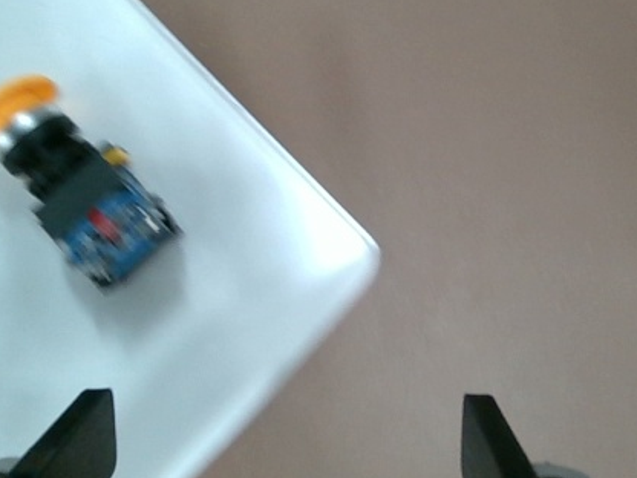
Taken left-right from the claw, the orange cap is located 110 mm to the left.
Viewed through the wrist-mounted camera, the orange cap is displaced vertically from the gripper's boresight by 91 mm up.
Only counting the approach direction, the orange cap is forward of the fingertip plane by 82 mm.
